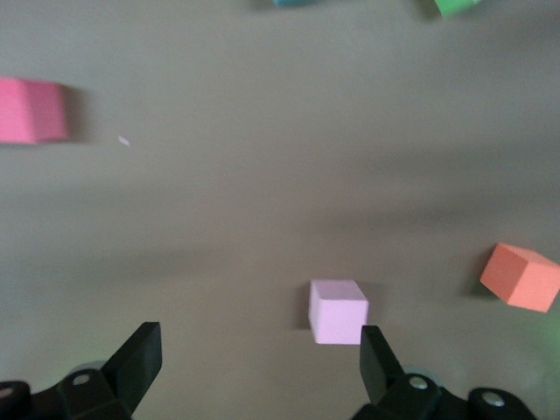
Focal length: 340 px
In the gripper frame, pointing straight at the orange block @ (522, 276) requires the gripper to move down.
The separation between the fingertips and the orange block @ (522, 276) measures 15.6 inches.
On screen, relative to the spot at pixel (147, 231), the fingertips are lower.
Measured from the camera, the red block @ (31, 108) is 13.1 inches away.
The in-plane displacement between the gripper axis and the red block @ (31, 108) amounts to 9.4 inches to the left and 5.9 inches up.
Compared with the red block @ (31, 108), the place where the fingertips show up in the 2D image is lower.
